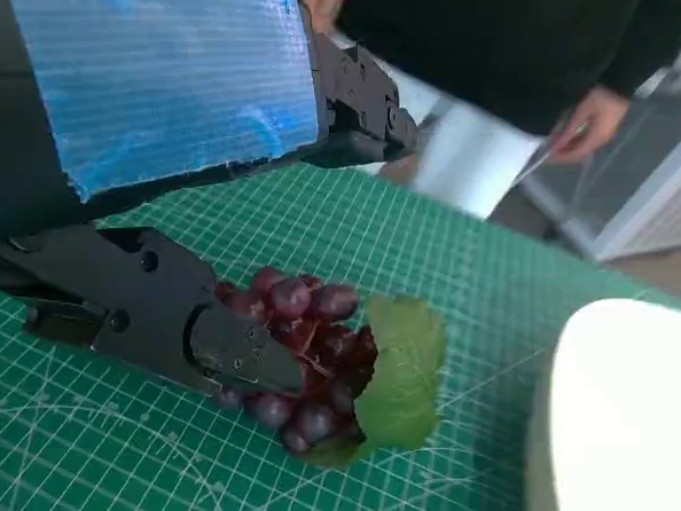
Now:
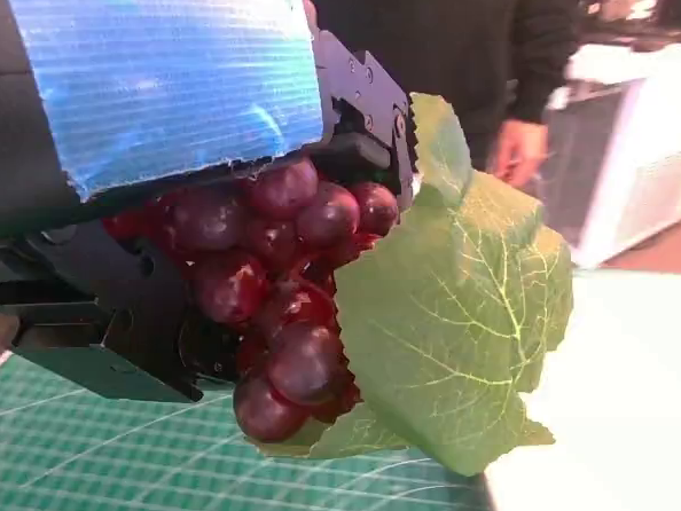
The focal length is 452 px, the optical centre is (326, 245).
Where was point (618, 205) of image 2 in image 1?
[650, 211]
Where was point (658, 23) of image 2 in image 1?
out of view
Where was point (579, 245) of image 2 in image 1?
[600, 233]
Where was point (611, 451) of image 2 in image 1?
[626, 470]
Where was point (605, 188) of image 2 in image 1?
[647, 190]
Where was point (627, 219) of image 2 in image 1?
[652, 227]
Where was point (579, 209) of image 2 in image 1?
[612, 201]
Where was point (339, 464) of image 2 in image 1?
hidden
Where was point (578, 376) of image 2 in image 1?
[613, 390]
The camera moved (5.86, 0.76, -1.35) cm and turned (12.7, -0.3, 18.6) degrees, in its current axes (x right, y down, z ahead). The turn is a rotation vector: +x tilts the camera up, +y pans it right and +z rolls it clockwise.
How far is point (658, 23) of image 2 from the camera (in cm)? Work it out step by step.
Match in image 1: out of view, so can't triangulate
Depth ~ 172.8 cm
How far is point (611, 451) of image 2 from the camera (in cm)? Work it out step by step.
Match in image 1: (626, 470)
Lens distortion: small
With the camera's turn undone = (626, 470) rotated by (-12.7, 0.3, -18.6) degrees = (747, 482)
Parallax in x = 747 - 611 = 136 px
Pixels from centre = 747 - 326 = 421 px
Depth = (focal length * move right - pixels from centre * move ahead) / parallax = (452 * 5.86 - 421 * (-1.35)) / 136 = (2648.72 - (-568.35)) / 136 = 3217.07 / 136 = 23.7 cm
